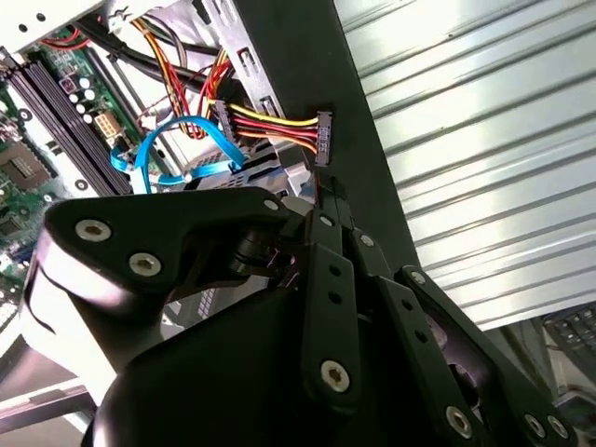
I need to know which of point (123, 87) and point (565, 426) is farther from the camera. point (123, 87)
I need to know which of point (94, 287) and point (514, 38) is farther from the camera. point (514, 38)
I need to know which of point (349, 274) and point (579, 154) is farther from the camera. point (579, 154)
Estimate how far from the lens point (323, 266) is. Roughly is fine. 0.09 m
